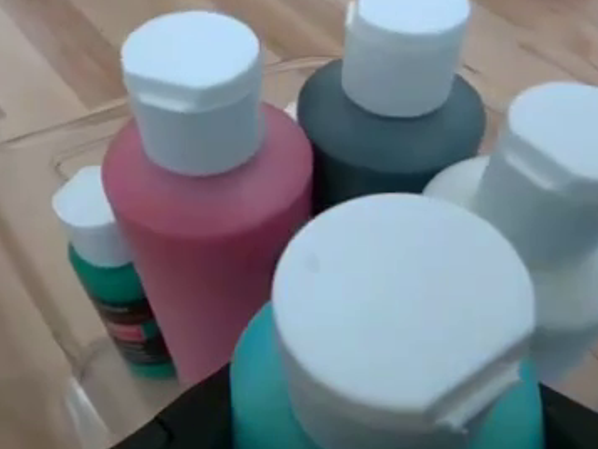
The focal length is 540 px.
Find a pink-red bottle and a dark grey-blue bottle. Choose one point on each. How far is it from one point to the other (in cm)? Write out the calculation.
Pink-red bottle: pixel (205, 178), depth ≈ 11.5 cm
Dark grey-blue bottle: pixel (391, 121), depth ≈ 12.7 cm
Gap in the image plane ≈ 4.4 cm
Depth gap = 12.7 - 11.5 = 1.2 cm
Distance = √(gap in the image plane² + depth gap²) = √(4.4² + 1.2²) = 4.6 cm
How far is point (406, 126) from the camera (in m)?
0.127
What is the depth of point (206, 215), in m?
0.115
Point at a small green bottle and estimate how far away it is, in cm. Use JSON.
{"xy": [111, 272], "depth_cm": 17.7}
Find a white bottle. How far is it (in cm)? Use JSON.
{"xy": [558, 230], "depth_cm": 10.2}
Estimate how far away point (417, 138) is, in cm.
12.7
